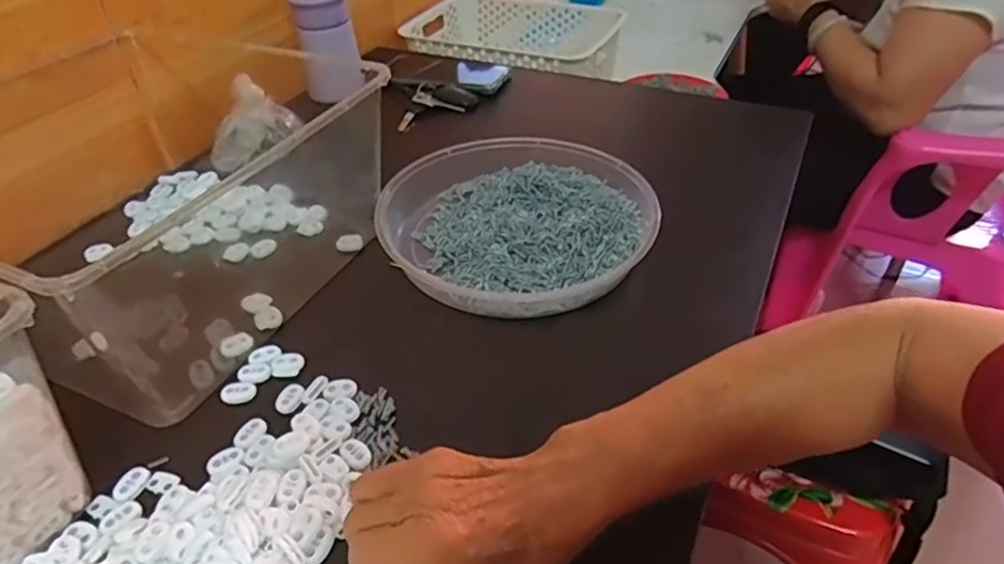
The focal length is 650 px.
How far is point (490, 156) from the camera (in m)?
0.542
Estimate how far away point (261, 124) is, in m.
0.648
